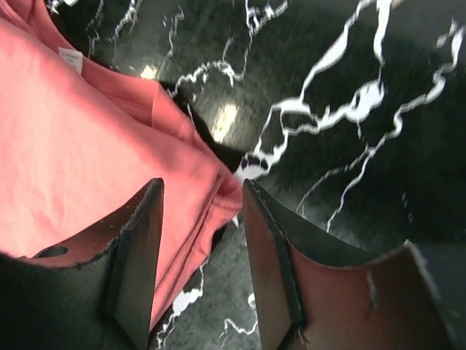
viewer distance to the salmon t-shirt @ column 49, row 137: 22.7 cm
